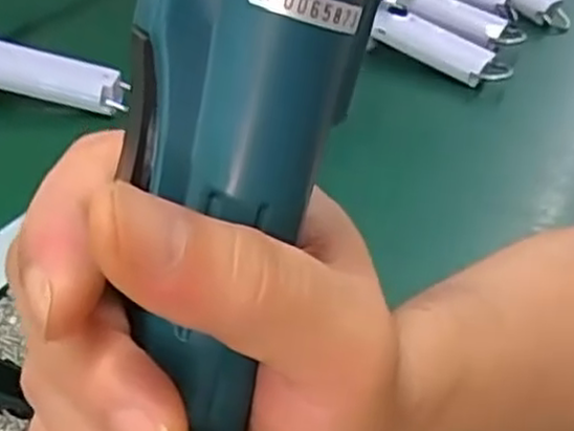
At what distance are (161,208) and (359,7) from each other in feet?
0.174

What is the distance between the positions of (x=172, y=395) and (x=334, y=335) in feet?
0.117

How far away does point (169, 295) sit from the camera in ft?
0.448

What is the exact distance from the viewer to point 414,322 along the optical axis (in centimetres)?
23.8

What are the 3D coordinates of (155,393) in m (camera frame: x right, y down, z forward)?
(-0.026, 0.036, 0.154)

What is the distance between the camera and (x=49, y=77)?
2.109 feet

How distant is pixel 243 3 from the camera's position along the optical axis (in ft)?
0.467

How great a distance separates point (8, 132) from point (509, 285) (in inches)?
19.86

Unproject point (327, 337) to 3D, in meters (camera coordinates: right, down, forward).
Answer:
(0.008, 0.025, 0.153)

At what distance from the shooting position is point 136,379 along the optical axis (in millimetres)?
154

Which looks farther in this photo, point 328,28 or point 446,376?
point 446,376

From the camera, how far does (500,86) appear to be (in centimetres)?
69.1

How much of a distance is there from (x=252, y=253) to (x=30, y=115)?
568mm

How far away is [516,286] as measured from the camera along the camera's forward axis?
290mm

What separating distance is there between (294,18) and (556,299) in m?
0.192

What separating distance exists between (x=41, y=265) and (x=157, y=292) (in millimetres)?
24

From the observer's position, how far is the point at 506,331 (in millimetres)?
262

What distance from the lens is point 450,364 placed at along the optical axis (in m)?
0.236

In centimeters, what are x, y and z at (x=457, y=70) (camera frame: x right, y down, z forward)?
(15.8, -13.2, 71.3)
